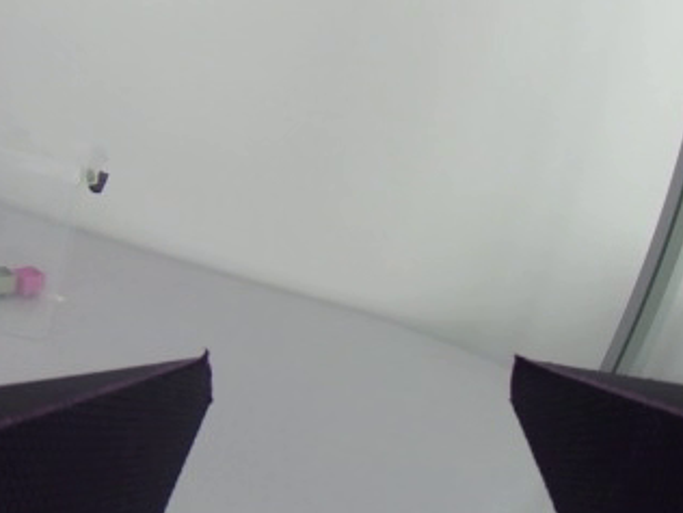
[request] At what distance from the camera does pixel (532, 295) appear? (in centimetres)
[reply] 86 cm
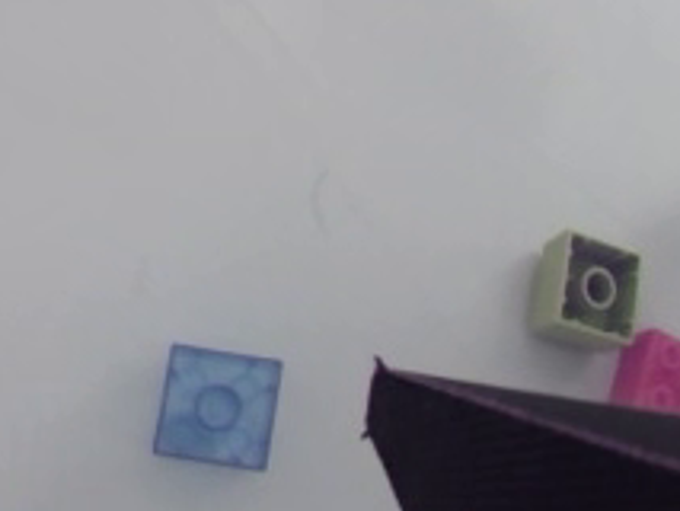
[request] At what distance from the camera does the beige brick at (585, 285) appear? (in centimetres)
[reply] 23 cm
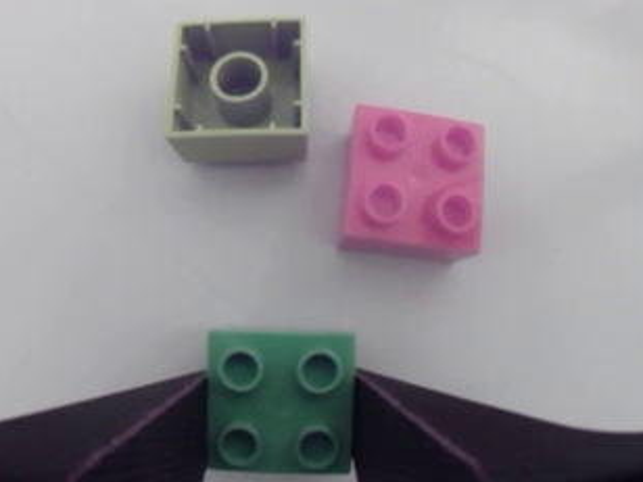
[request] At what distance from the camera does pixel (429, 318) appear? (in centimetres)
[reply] 12 cm
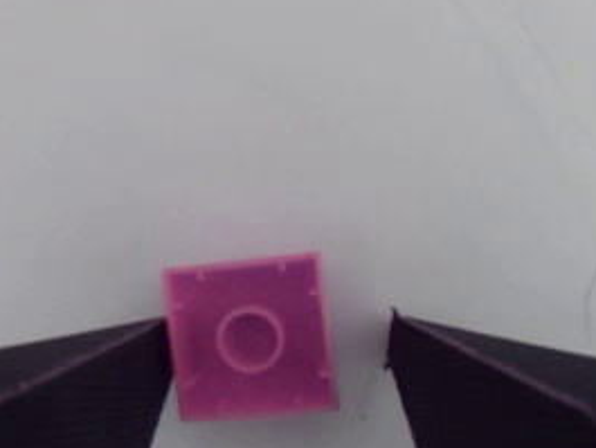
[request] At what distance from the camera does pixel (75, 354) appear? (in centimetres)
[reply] 7 cm
